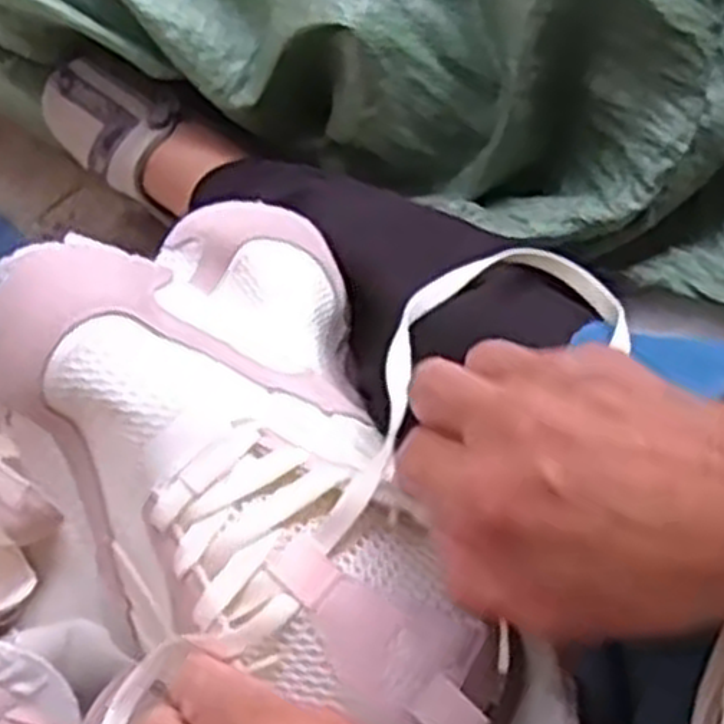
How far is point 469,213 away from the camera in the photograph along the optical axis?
27.73 inches

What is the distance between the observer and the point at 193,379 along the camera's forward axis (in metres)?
0.363

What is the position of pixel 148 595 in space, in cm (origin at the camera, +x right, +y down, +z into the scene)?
(-6.9, 7.6, 36.0)

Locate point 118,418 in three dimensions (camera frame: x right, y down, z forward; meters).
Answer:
(-0.077, 0.017, 0.344)

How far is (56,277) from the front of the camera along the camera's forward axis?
350 mm

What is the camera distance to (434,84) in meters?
0.697

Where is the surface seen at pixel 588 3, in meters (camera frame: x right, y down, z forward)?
(0.147, -0.233, 0.665)

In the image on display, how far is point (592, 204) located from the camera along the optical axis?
28.03 inches

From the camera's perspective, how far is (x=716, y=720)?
1.076ft

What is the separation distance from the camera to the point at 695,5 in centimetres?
67.8

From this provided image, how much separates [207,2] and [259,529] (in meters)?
0.494

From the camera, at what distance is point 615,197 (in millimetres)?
705

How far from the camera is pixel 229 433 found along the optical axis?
0.357m

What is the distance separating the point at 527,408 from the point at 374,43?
435 mm
